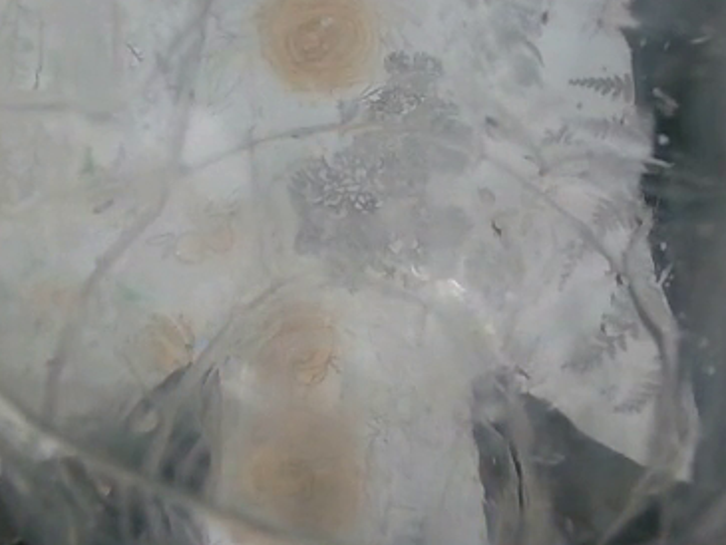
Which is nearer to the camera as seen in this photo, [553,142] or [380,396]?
[380,396]

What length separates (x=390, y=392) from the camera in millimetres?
236

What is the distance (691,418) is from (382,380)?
0.095m

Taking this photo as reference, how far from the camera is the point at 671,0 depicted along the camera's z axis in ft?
0.943

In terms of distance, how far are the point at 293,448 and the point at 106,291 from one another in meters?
0.078

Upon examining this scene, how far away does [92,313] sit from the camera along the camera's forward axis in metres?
0.242

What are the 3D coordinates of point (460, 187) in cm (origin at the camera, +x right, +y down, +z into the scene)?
(3.2, -2.8, 25.9)

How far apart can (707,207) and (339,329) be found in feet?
0.425

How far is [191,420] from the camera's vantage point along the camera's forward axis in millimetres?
230

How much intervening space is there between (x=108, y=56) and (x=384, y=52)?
95mm

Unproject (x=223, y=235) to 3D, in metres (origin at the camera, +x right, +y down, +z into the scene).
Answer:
(-0.045, -0.012, 0.252)

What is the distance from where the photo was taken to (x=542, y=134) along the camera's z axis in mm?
266

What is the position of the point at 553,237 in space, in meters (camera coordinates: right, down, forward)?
(0.062, -0.011, 0.256)

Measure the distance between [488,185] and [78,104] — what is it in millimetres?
140

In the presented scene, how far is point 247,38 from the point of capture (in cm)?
27.0

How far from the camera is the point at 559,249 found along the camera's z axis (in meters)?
0.255

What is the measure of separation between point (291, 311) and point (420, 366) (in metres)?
0.044

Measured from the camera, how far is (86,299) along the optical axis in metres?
0.243

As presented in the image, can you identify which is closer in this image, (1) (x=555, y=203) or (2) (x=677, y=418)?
(2) (x=677, y=418)

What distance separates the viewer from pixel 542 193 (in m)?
0.260

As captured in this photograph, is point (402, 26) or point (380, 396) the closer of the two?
point (380, 396)
